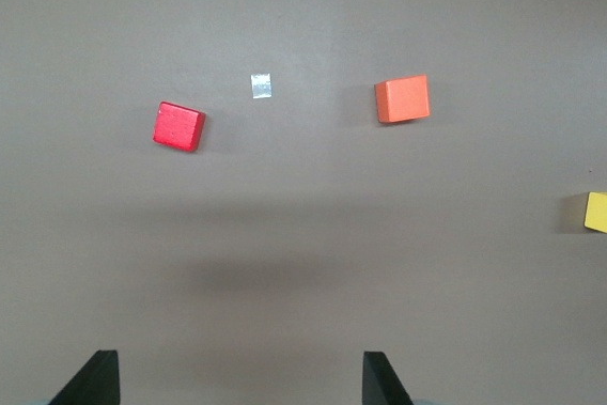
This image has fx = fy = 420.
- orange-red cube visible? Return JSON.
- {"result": true}
